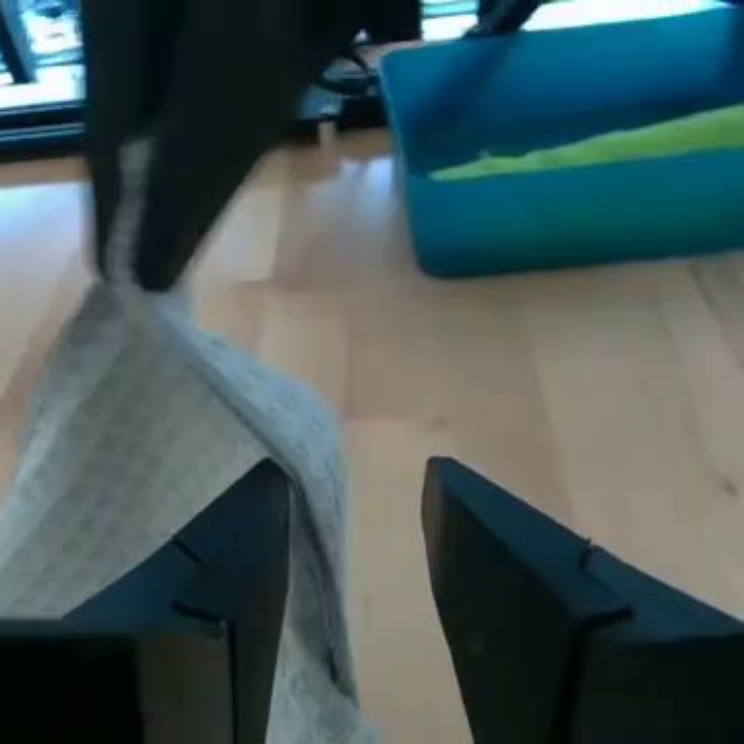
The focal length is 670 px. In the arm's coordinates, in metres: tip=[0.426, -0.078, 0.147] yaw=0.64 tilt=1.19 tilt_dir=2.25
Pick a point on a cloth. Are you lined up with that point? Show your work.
Cloth: pixel (162, 412)
Going straight down, the gripper lands: below the image
Gap right in the image: about -0.035 m
Gap up in the image: about 0.017 m
Image right, in the arm's axes = (cos(yaw), sin(yaw)) = (cos(0.64), sin(0.64)) = (0.802, 0.597)
Image up, in the arm's axes = (-sin(yaw), cos(yaw)) = (-0.597, 0.802)
Move = gap right * image right + gap up * image up = -0.035 * (0.802, 0.597) + 0.017 * (-0.597, 0.802) = (-0.038, -0.007) m
Goal = tip + move = (0.426, -0.078) + (-0.038, -0.007) = (0.388, -0.085) m
Distance to move = sqrt((-0.038)^2 + (-0.007)^2) = 0.039 m
Lined up (within 0.02 m)? 0.039 >= 0.02, so no
